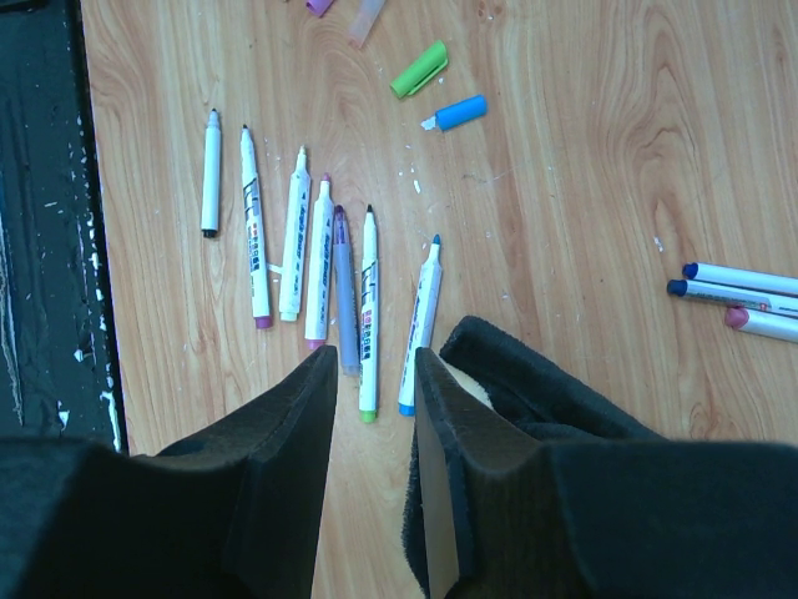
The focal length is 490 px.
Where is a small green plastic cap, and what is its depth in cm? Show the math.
Position in the image: (430, 63)
Endpoints: (396, 95), (445, 49)
Size in the image = √((445 - 396)² + (95 - 49)²) = 67 px
True size ≈ 4.1 cm
Depth = focal length × true size / size in the image = 490 × 4.1 / 67 = 30.0 cm
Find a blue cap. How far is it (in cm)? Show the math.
Position in the image: (469, 109)
Endpoints: (437, 122), (487, 102)
Size in the image = √((487 - 437)² + (122 - 102)²) = 54 px
True size ≈ 3.3 cm
Depth = focal length × true size / size in the image = 490 × 3.3 / 54 = 29.9 cm
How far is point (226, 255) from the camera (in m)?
0.316
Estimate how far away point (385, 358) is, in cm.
30.4
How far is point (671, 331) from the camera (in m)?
0.291
